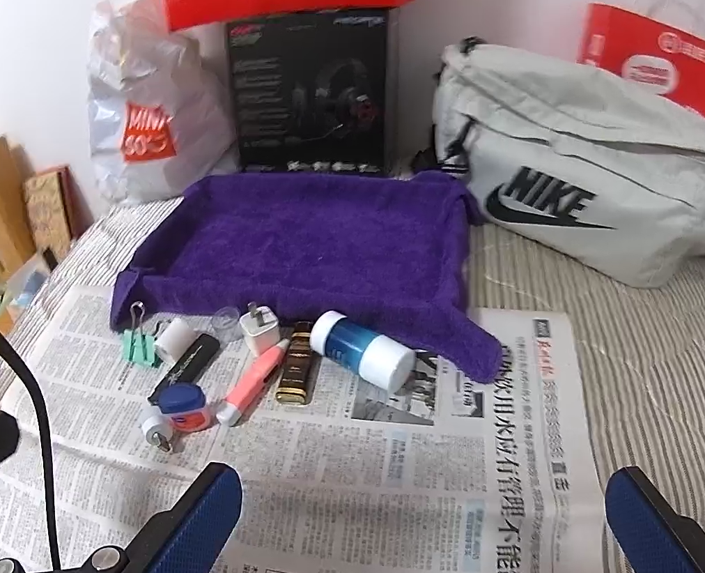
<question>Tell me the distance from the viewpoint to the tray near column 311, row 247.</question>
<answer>It's about 45.1 centimeters away.</answer>
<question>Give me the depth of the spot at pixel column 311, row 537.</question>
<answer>Maybe 22.9 centimeters.</answer>
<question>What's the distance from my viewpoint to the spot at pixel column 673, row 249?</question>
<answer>33.6 centimeters, roughly.</answer>
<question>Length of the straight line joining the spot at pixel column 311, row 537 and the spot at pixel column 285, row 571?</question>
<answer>Roughly 2.8 centimeters.</answer>
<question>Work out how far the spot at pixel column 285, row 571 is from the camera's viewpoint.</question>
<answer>Its depth is about 21.4 centimeters.</answer>
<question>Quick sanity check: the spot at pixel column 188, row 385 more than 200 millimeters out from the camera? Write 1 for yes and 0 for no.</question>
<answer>1</answer>
